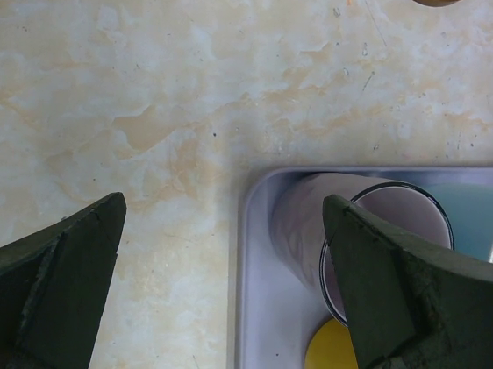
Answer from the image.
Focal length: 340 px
the tray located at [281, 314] z distance from camera - 27 cm.
the tray horizontal offset from tool tip - Right: 5 cm.
